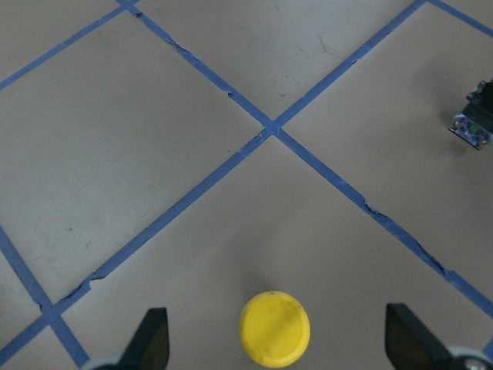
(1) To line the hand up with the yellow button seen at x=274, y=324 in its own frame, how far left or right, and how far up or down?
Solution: 0.002 meters to the right, then 0.021 meters down.
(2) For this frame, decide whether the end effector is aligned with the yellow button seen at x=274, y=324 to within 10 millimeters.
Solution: no
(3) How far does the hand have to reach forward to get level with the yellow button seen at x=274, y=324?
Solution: 0.032 meters.
